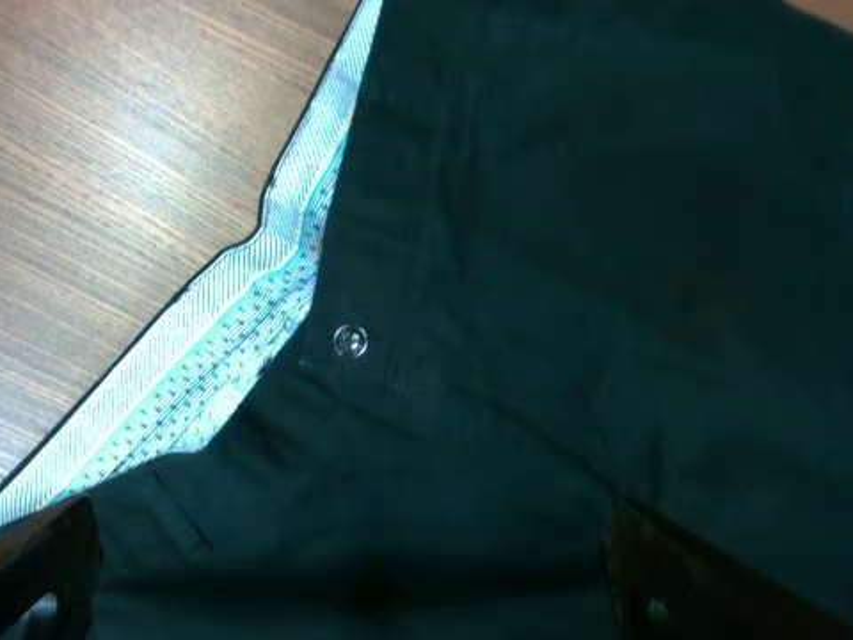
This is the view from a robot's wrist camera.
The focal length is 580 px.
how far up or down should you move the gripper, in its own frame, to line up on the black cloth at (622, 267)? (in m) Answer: The gripper should go 0.028 meters down.
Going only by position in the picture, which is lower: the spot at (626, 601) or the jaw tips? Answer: In the picture, the spot at (626, 601) appears lower than the jaw tips.
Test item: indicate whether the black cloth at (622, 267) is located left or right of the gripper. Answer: Right, as far as I can tell.
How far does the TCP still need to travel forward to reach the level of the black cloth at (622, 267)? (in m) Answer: Looks like 0.194 meters.
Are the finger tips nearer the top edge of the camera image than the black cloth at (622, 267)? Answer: No.
